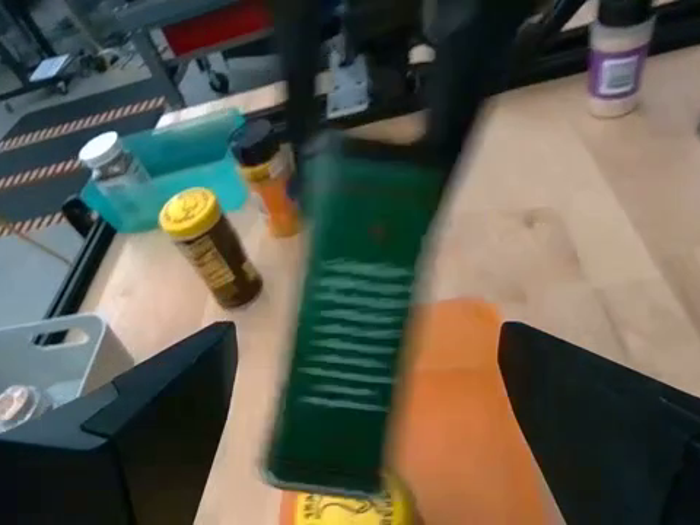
The photo places the spot at (234,286) at a depth of 414 mm.
A straight line from the spot at (460,45) to the spot at (234,286) would be 341 mm long.
The depth of the spot at (343,94) is 610 mm.
The spot at (197,85) sits 2851 mm from the camera.
The 3D distance between the spot at (343,94) and the spot at (197,85) comes to 2577 mm.
Of the spot at (621,159) and the spot at (460,45), the one sitting further away is the spot at (621,159).
